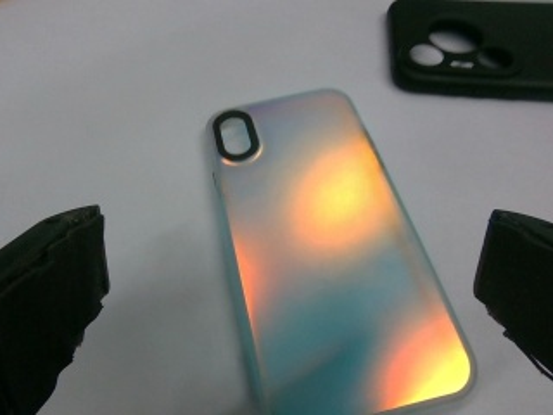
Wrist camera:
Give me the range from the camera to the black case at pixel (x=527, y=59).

About 20.6 centimeters from the camera.

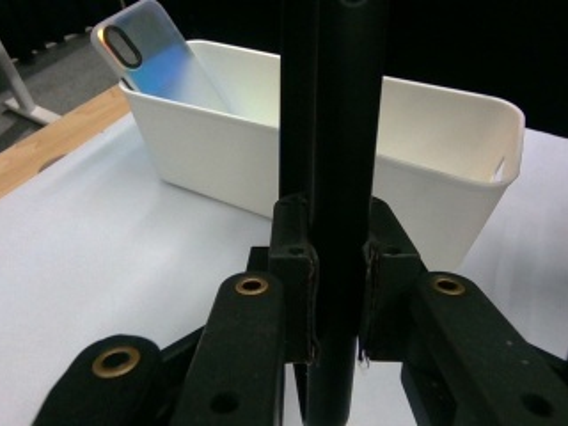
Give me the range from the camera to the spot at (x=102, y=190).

About 34.7 centimeters from the camera.

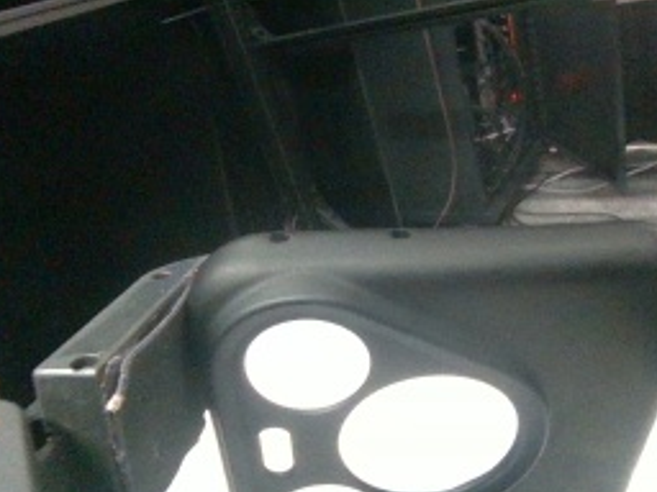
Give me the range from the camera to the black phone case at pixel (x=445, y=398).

About 8.5 centimeters from the camera.

